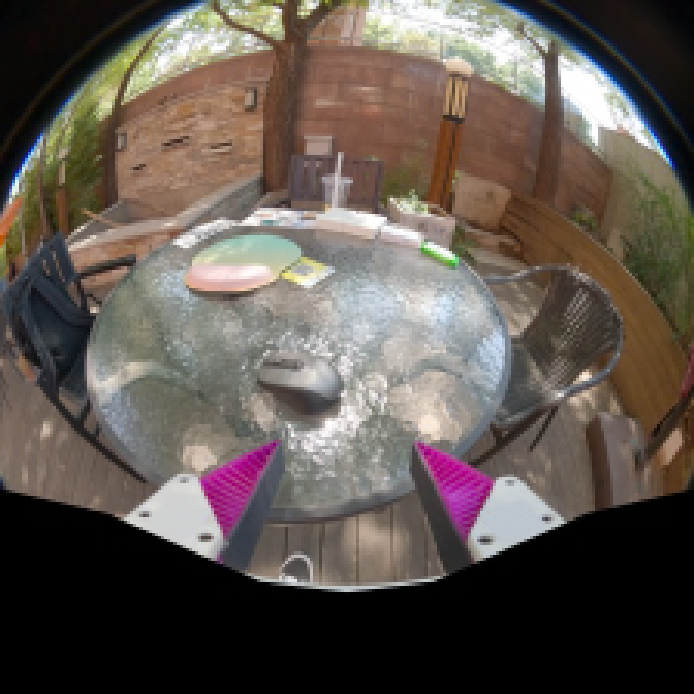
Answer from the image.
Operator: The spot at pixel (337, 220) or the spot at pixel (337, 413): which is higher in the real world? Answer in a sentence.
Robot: It's the spot at pixel (337, 220).
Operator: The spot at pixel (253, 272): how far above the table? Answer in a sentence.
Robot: It's 2.1 cm up.
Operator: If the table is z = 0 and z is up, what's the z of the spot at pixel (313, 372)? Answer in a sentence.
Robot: It's 3.5 cm up.
